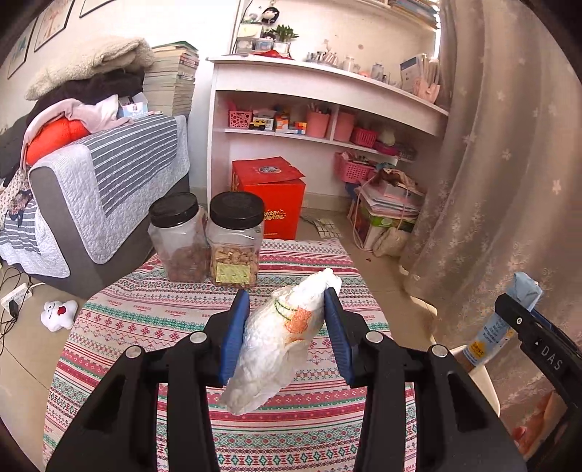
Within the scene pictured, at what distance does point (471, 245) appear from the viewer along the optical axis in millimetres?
566

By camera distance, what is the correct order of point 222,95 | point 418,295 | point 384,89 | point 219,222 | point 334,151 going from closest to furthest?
point 219,222, point 384,89, point 222,95, point 418,295, point 334,151

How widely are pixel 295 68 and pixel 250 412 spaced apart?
2.786ft

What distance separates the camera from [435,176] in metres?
0.703

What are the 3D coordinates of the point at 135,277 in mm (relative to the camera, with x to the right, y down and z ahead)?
(-339, 84, 414)

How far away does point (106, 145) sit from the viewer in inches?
15.65

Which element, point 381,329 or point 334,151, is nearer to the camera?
point 381,329

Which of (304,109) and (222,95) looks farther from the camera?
(304,109)

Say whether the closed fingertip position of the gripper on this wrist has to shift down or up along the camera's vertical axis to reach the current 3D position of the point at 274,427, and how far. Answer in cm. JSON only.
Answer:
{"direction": "down", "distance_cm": 21.7}

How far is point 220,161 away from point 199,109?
13.84 inches

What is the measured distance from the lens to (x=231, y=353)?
78 millimetres

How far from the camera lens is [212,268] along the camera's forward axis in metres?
0.412

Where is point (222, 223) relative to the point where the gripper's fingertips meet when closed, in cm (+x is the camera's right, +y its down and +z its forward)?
(-9.7, -6.0, 20.0)

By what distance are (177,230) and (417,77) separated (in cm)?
118.9

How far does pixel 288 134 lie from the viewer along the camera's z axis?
0.921 meters

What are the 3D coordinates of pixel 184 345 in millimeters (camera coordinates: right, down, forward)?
(-37, 38, 69)

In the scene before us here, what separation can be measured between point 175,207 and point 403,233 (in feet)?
2.983

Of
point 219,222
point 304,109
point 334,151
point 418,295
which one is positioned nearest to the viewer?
point 219,222

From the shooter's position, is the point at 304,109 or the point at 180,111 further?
the point at 304,109

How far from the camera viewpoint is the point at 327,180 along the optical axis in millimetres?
1244

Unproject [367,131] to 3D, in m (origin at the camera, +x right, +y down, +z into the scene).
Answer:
(0.389, -0.520, 0.932)

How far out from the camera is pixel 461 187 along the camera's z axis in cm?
54.7

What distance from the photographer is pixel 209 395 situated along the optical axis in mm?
247

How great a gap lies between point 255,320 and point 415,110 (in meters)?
0.900

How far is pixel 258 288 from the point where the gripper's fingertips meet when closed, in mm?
310

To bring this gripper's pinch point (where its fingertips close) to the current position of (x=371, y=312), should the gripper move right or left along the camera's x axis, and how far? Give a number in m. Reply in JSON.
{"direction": "right", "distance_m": 0.171}

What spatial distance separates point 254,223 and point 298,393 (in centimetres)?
26.9
